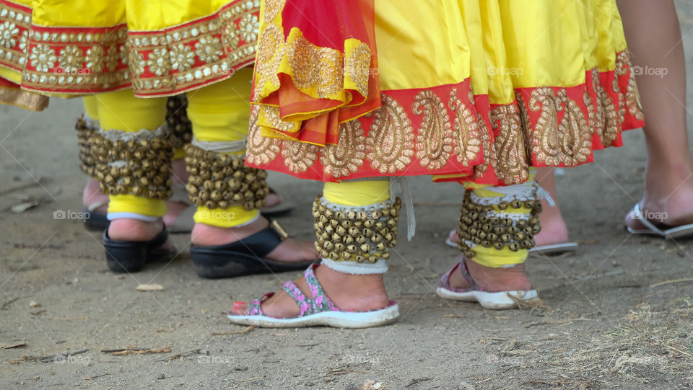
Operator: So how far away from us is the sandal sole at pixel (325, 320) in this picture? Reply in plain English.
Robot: 4.6 ft, roughly.
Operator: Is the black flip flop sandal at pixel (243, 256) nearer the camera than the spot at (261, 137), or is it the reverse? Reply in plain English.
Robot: That's the spot at (261, 137).
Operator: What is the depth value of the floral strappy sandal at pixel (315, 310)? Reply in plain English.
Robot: The depth is 4.7 ft.
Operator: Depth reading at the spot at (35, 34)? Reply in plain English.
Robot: Around 5.0 ft.
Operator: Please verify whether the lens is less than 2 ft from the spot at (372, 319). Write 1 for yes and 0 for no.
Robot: 0
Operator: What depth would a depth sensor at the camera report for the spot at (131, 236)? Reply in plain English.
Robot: It's roughly 5.4 ft from the lens.
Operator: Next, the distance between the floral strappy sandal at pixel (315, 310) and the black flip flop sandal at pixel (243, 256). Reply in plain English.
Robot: Best guess: 0.9 ft.
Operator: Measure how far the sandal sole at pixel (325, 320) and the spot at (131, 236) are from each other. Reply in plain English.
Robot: approx 1.4 ft
